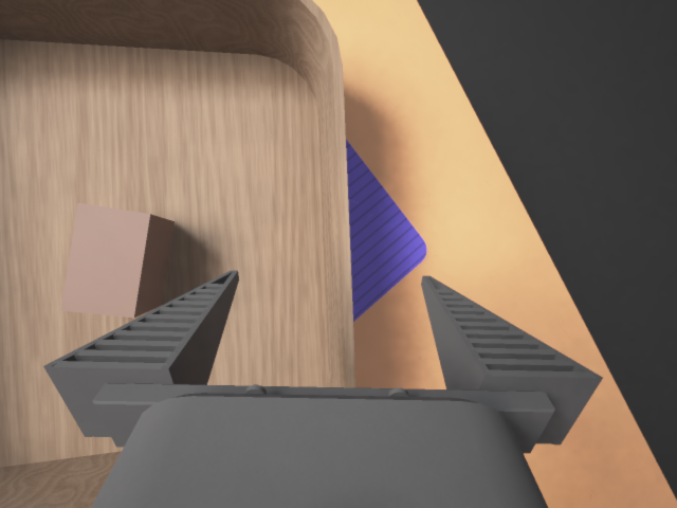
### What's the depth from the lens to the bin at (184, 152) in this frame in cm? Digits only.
25.2

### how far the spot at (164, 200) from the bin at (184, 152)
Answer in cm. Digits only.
3.8

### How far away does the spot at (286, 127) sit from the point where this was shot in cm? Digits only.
26.5

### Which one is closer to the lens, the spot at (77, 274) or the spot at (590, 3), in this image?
spot at (77, 274)

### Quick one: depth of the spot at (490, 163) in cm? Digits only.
30.1

